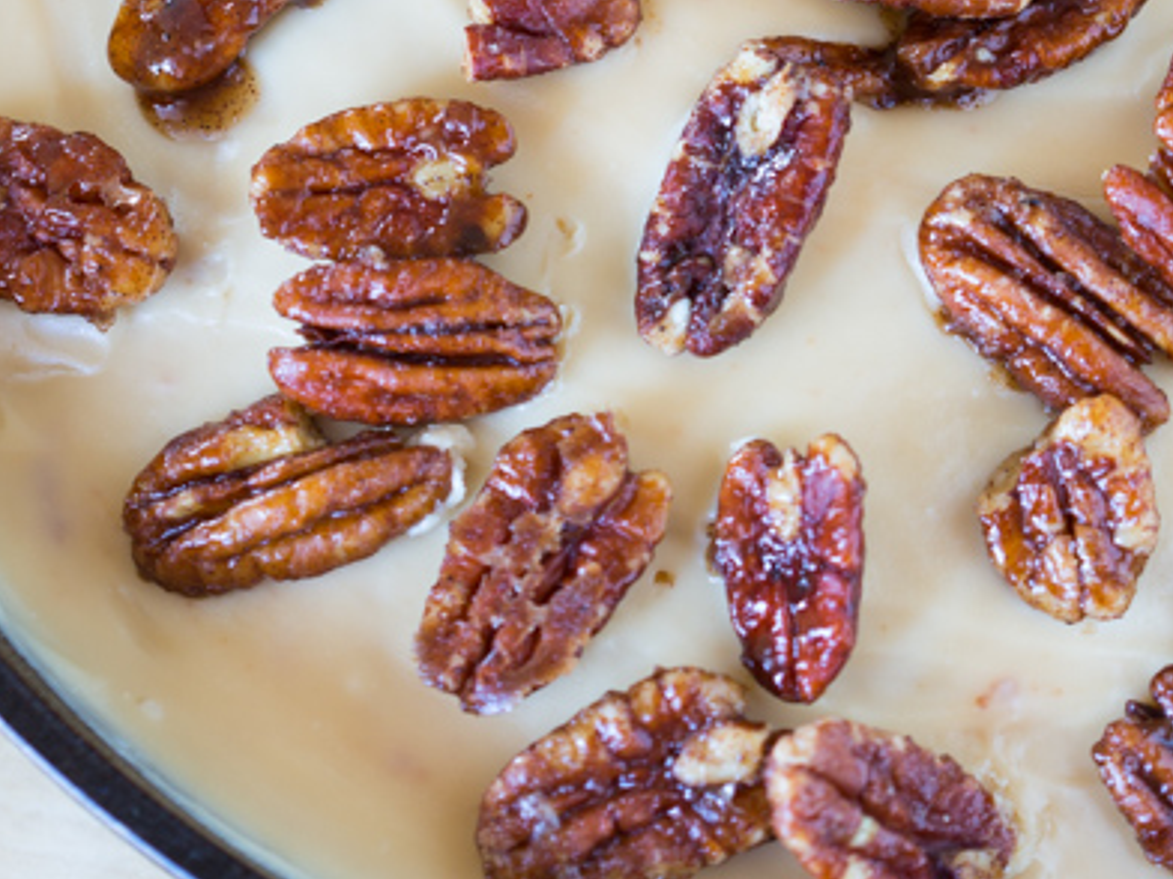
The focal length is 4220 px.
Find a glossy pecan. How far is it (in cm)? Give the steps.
Position in the image: (276, 500)
Opposite edges: (121, 524), (453, 470)
Apparent size = sqrt((453 - 121)^2 + (524 - 470)^2) = 336 px
True size ≈ 3.6 cm
Distance = focal length * true size / apparent size = 4220 * 3.6 / 336 = 45.2 cm
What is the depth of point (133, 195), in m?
0.454
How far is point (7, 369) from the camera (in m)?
0.458
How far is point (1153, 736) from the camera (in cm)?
44.7
